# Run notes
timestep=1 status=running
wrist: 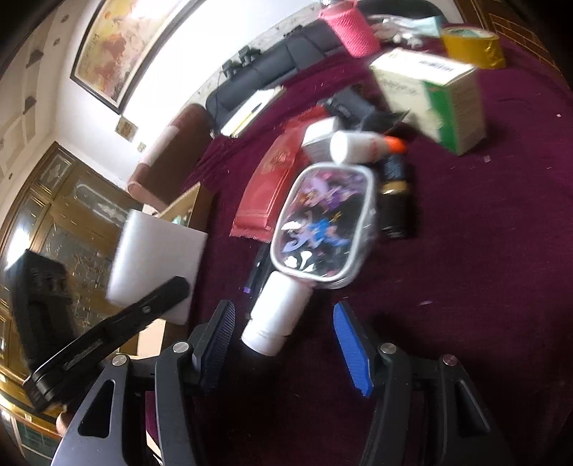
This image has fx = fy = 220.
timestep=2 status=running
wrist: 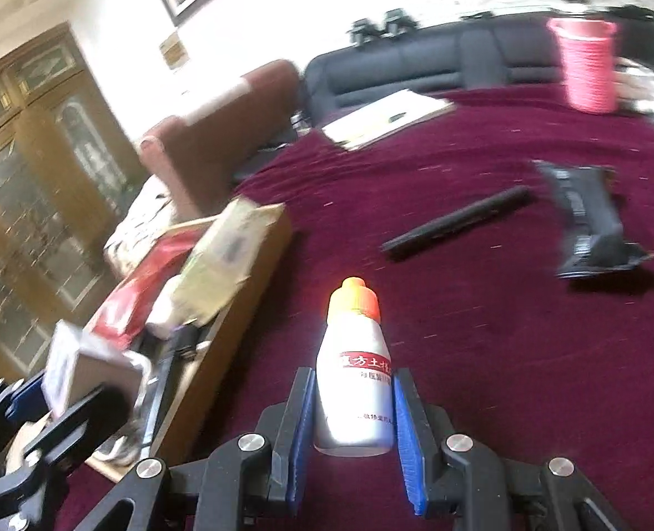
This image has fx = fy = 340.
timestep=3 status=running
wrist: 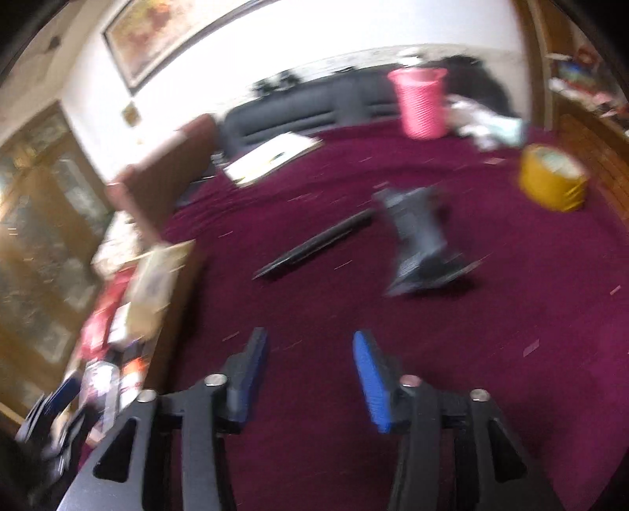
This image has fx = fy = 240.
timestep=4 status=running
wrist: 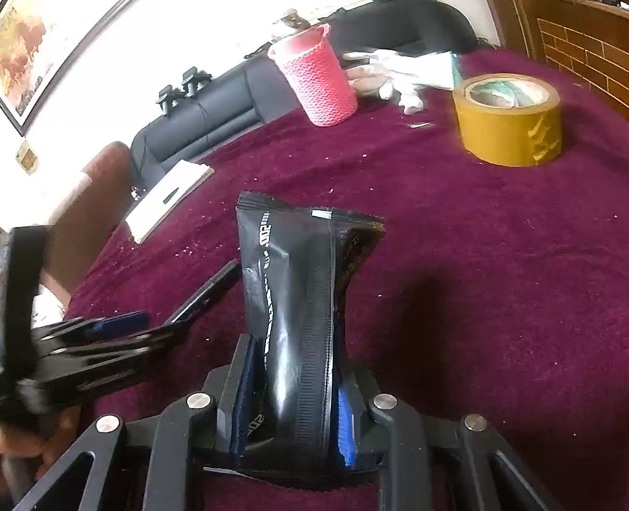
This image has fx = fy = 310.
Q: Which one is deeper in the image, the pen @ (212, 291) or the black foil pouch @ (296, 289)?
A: pen
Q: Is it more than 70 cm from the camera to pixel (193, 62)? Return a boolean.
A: true
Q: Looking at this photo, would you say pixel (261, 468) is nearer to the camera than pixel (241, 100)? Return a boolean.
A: true
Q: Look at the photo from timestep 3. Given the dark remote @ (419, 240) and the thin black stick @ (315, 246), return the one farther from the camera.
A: thin black stick
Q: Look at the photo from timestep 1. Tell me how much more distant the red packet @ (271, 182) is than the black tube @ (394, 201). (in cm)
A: 7.1
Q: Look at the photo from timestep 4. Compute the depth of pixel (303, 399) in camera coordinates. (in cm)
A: 8.8
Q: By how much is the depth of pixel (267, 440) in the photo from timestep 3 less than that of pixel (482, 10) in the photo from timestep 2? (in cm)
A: 94.2
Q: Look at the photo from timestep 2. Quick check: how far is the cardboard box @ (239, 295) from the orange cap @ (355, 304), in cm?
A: 16.7
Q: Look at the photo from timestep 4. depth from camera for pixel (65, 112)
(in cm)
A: 135.8
